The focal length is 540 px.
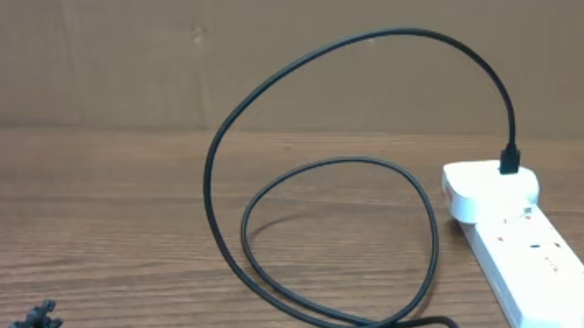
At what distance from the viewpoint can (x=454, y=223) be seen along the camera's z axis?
0.450m

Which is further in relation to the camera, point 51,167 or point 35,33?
point 35,33

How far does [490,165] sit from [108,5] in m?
0.437

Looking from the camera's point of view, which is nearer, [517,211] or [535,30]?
[517,211]

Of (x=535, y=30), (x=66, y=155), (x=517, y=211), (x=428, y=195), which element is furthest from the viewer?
(x=66, y=155)

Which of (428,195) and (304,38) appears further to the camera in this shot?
(304,38)

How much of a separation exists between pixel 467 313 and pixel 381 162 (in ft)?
0.678

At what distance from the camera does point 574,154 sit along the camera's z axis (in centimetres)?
55.6

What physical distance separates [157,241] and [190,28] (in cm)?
26.0

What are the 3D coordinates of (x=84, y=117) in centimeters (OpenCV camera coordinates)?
(-24.6, -5.6, 66.7)

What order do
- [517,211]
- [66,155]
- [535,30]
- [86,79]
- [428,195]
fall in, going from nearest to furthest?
1. [517,211]
2. [428,195]
3. [535,30]
4. [66,155]
5. [86,79]

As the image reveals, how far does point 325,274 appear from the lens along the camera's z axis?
39.9 centimetres

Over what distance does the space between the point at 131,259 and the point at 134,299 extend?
4.7 centimetres

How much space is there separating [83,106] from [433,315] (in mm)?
489

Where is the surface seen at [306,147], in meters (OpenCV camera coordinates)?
(0.017, -0.018, 0.595)

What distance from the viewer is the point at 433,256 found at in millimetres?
395

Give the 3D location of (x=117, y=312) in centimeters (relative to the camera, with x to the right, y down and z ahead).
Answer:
(-11.6, 10.0, 37.6)

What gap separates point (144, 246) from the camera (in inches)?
17.40

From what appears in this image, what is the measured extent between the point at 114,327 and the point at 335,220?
192mm

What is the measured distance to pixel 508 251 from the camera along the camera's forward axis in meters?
0.367

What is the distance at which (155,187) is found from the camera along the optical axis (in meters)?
0.529

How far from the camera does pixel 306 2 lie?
1.867ft

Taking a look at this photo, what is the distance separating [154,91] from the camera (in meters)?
0.640
